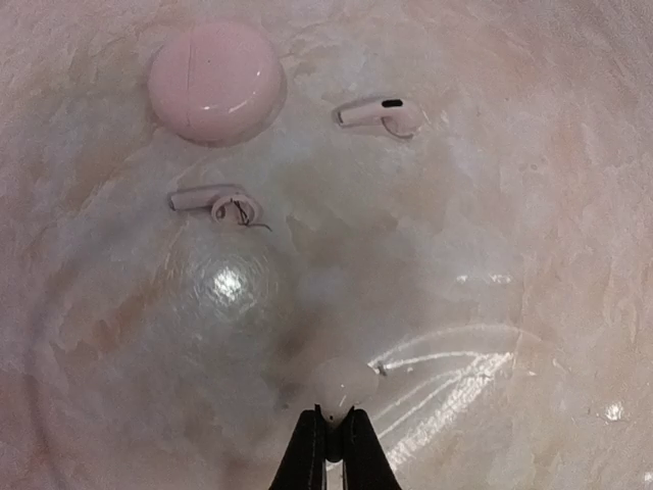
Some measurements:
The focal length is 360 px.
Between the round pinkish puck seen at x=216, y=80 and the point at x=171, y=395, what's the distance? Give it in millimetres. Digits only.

114

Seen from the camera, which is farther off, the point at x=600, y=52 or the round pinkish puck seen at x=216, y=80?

point at x=600, y=52

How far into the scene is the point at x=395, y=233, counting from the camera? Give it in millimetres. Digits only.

130

